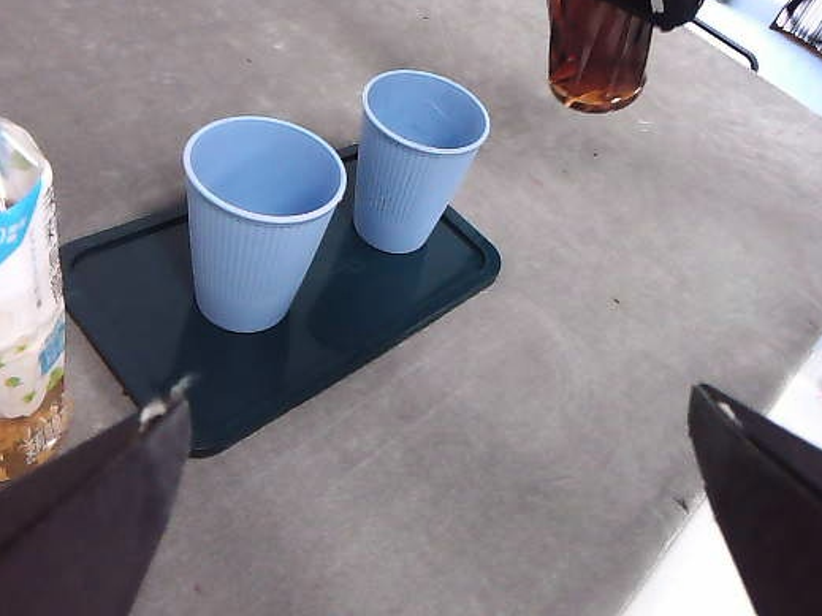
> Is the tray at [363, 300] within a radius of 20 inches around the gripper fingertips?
Yes.
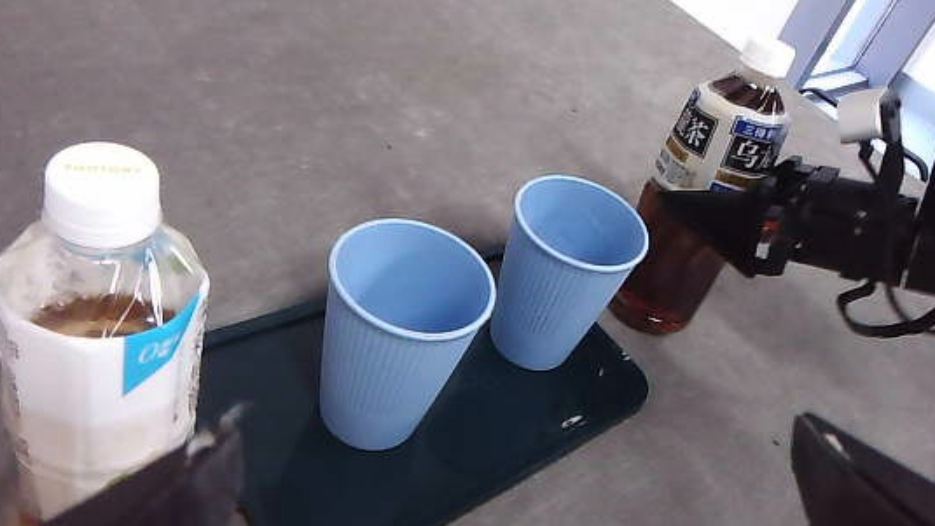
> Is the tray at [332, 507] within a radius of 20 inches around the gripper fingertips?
Yes.
